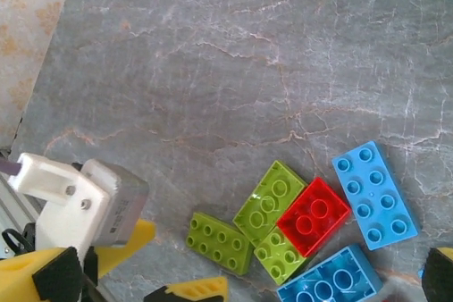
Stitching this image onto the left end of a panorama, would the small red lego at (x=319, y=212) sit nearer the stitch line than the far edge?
Yes.
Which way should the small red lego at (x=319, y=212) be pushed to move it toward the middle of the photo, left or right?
Left.
